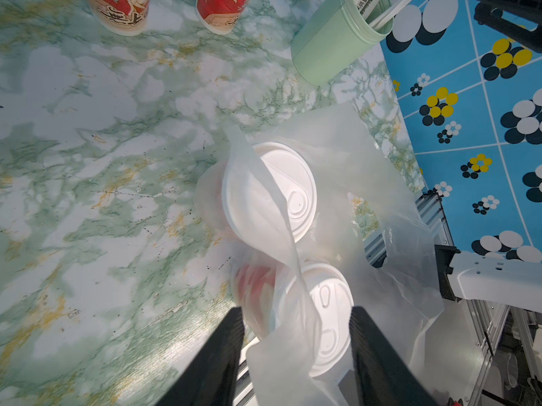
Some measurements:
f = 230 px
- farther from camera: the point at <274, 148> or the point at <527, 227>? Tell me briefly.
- The more distant is the point at <527, 227>.
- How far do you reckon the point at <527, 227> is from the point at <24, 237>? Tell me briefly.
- About 93.0 centimetres.
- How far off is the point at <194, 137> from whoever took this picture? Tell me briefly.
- Depth: 33.8 centimetres.
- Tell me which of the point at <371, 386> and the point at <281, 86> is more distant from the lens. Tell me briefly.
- The point at <281, 86> is the more distant one.
